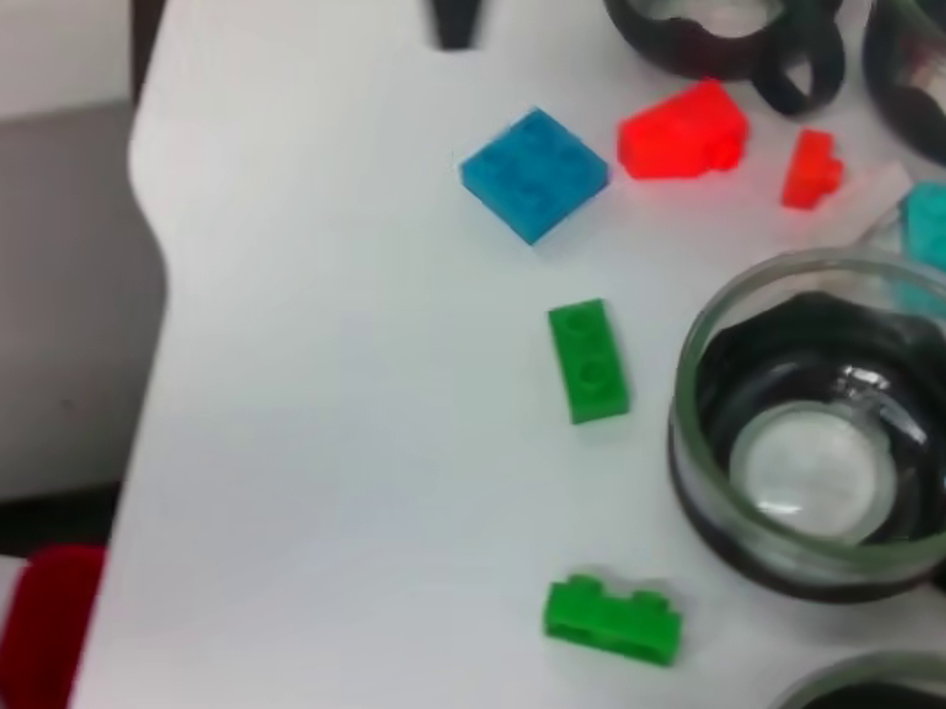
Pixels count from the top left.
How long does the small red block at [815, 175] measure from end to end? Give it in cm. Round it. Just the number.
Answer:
2
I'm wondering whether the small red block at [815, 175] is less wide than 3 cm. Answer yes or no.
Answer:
Yes
